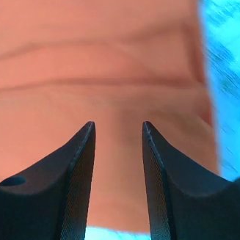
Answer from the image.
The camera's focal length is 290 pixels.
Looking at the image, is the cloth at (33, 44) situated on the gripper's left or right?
Left.
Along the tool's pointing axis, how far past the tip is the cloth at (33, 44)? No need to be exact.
3 in.
